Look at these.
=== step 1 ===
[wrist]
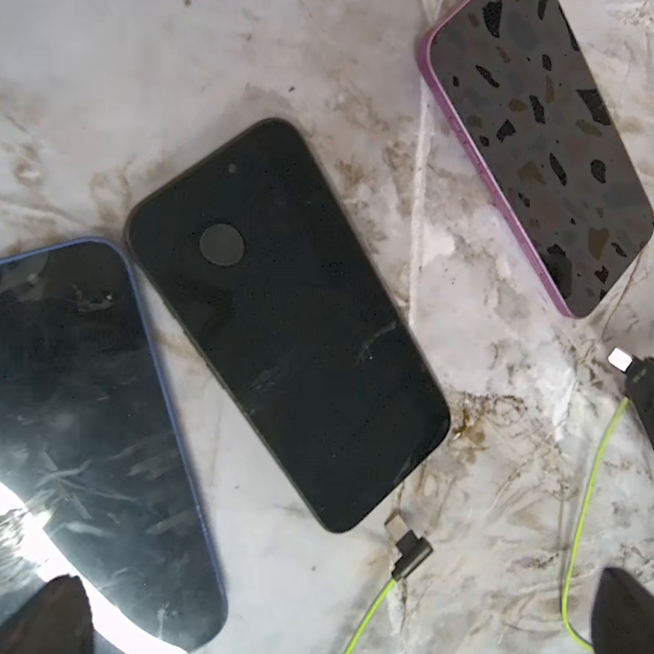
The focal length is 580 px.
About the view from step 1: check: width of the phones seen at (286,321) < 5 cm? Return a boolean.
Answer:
false
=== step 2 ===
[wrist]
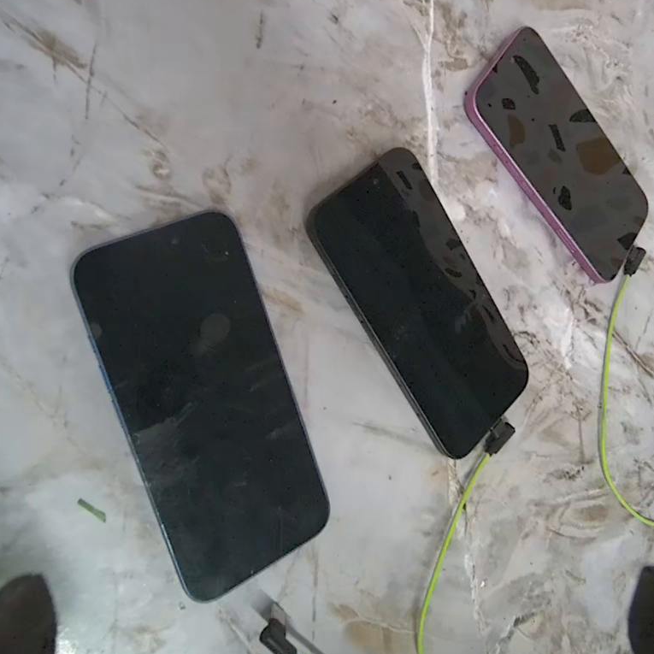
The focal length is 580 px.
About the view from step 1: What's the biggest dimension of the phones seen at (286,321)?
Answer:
14.4 cm
